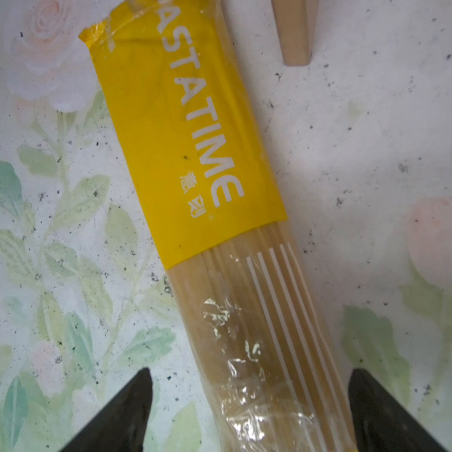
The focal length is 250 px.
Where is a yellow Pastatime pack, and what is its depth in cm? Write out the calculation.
Location: (161, 52)
Edge pixels: (120, 144), (248, 98)
Apparent size = sqrt((248 - 120)**2 + (144 - 98)**2) = 136 px
Actual size ~ 7.8 cm
Depth = focal length * actual size / apparent size = 250 * 7.8 / 136 = 14.3 cm
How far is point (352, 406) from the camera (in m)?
0.090
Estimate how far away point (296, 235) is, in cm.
14.5
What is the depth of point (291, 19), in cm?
11.5
